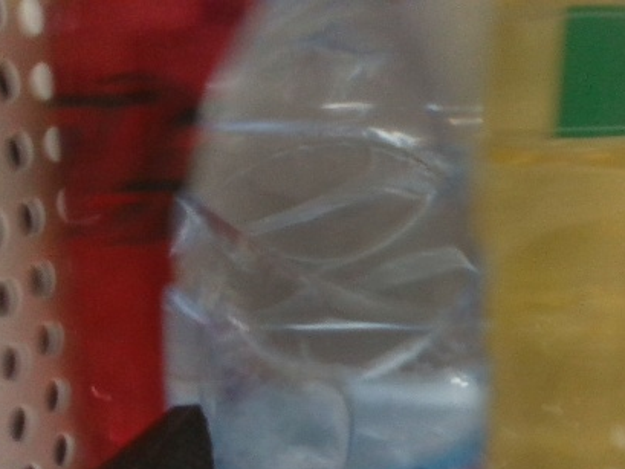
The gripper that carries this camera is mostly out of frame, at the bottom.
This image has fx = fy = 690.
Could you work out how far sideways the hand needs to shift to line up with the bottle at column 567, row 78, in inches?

right: 1.8 in

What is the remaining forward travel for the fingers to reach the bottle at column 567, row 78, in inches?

4.8 in

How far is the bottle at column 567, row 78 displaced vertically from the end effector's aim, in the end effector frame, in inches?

up: 2.0 in

